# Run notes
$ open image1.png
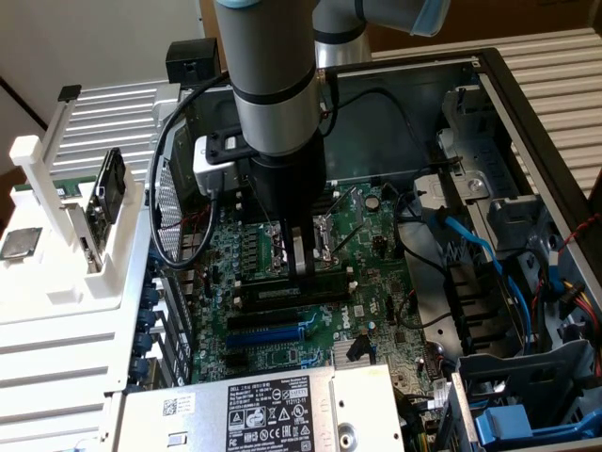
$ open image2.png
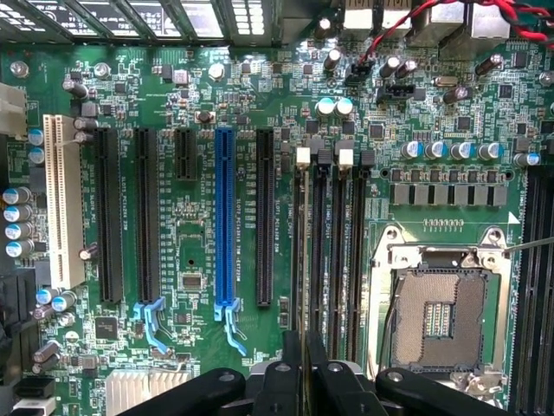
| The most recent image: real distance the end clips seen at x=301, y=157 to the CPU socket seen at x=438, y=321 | 5 inches |
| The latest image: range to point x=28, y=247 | 7 inches |
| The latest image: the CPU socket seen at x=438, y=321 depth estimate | 7 inches |
